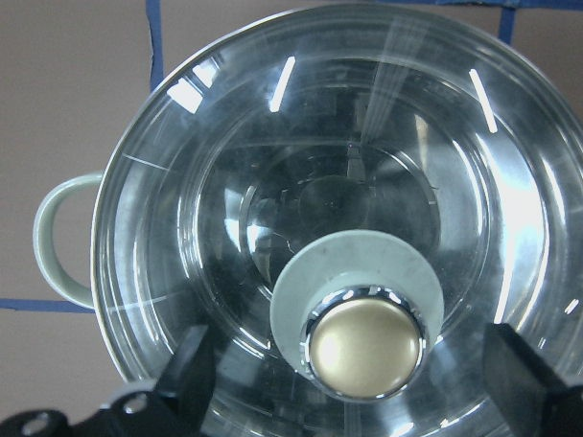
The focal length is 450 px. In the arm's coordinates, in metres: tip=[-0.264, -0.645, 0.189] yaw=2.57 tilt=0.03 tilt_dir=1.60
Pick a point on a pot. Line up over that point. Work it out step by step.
Pot: pixel (343, 165)
Going straight down, the gripper lands at: (346, 337)
Error right in the picture ≈ 0.008 m
Error up in the picture ≈ 0.047 m
Picture right, in the arm's axes = (cos(yaw), sin(yaw)) = (cos(2.57), sin(2.57)) = (-0.841, 0.541)
Picture up, in the arm's axes = (-sin(yaw), cos(yaw)) = (-0.541, -0.841)
Move = error right × picture right + error up × picture up = 0.008 × (-0.841, 0.541) + 0.047 × (-0.541, -0.841) = (-0.032, -0.035) m
Goal = tip + move = (-0.264, -0.645) + (-0.032, -0.035) = (-0.296, -0.680) m
Length of the move = √((-0.032)² + (-0.035)²) = 0.047 m
Lined up already (within 0.02 m)? 0.047 ≥ 0.02, so no
